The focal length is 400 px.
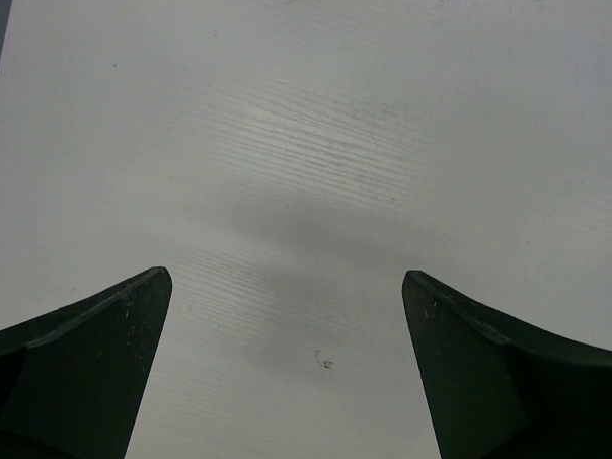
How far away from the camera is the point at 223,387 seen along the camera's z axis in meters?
0.292

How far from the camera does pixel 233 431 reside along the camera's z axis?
0.970 ft

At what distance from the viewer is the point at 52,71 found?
27.0 cm

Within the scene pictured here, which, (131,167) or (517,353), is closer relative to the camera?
(517,353)

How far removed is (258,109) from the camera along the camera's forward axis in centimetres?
27.1

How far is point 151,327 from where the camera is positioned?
131 millimetres

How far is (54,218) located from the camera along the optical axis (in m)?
0.280

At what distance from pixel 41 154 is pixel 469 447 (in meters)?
0.310

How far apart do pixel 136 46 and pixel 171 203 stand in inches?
4.32

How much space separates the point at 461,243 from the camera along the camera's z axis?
28.0 cm

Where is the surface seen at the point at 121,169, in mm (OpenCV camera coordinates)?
(-130, -42, 276)

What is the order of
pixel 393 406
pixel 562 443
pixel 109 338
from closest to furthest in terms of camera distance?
pixel 562 443
pixel 109 338
pixel 393 406

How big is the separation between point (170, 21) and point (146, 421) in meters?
0.290

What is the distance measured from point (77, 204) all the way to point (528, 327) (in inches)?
11.37

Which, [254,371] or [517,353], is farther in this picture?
[254,371]

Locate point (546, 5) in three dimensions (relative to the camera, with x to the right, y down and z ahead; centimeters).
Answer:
(16.0, -14.9, 26.3)

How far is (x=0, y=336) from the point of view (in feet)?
0.267

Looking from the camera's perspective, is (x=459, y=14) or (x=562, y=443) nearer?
(x=562, y=443)

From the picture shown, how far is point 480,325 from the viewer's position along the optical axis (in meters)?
0.090

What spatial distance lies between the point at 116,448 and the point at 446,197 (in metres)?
0.241

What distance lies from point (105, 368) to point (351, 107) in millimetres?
223

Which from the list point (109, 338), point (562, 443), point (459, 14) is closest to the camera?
point (562, 443)

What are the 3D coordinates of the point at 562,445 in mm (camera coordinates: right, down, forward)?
(42, 35, 64)
